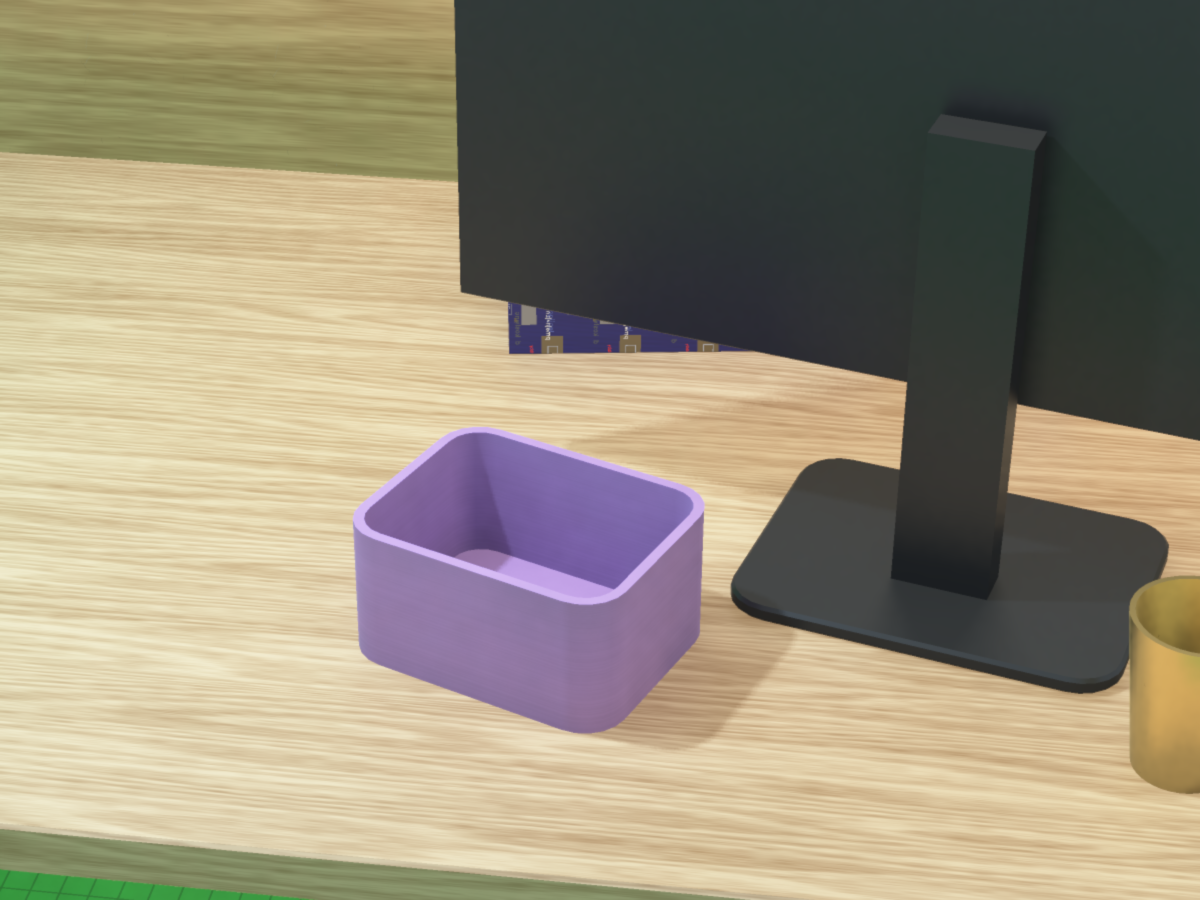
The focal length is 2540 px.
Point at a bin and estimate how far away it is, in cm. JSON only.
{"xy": [542, 542], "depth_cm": 142.7}
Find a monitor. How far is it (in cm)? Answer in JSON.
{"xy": [881, 251], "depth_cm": 134.8}
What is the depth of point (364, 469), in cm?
152.8
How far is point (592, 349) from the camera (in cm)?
165.1
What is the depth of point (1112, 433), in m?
1.57
